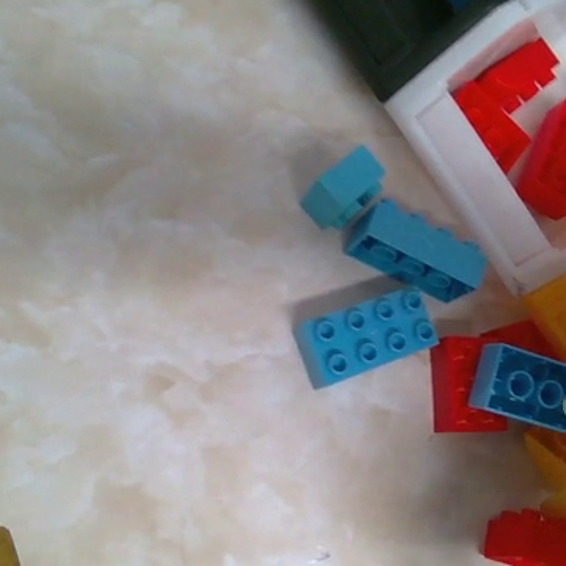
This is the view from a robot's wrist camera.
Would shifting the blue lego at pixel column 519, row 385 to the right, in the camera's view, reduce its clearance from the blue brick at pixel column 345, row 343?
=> No
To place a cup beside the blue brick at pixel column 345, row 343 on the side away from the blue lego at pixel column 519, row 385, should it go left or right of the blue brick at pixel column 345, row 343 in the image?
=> Left
